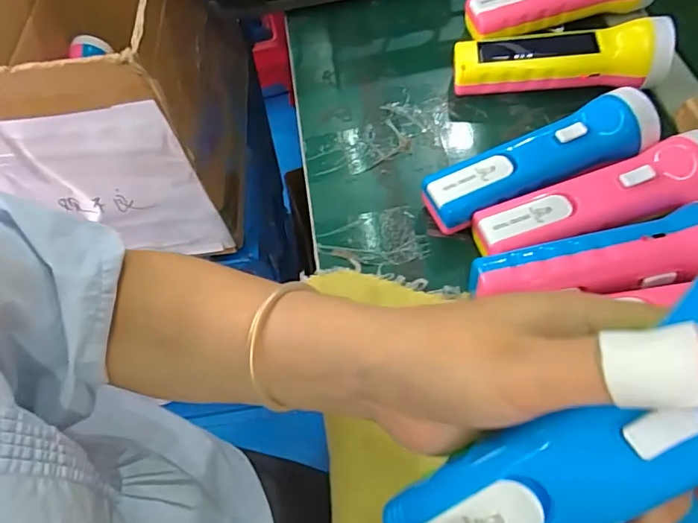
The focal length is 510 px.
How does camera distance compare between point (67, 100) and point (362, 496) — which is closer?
point (362, 496)

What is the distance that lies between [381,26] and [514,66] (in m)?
0.157

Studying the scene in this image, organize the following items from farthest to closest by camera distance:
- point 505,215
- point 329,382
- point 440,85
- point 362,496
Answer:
1. point 440,85
2. point 505,215
3. point 362,496
4. point 329,382

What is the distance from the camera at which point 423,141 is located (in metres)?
0.417

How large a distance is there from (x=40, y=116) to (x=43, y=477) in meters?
0.298

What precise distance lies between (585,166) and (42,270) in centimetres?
33.7

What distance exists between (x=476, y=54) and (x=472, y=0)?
0.060 meters

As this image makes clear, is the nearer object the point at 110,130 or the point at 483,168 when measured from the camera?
the point at 483,168

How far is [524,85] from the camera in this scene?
16.36 inches

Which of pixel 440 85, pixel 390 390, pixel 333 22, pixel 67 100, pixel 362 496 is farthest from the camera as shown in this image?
pixel 333 22

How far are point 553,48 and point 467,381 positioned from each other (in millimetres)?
352

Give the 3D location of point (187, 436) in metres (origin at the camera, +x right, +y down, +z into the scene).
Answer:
(-0.131, 0.142, 0.413)

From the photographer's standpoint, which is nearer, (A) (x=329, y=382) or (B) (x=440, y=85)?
(A) (x=329, y=382)

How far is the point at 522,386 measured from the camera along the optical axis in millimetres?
153

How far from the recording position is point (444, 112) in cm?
43.0

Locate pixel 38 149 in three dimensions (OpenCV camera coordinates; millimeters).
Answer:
(-260, -94, 424)

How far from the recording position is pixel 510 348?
160mm

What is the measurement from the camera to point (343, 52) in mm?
486

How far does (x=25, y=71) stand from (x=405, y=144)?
28.7cm

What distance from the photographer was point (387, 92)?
44.9cm

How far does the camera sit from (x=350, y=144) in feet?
1.376

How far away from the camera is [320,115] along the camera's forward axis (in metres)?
0.441

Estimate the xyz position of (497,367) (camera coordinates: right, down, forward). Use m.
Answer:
(0.046, 0.033, 0.158)
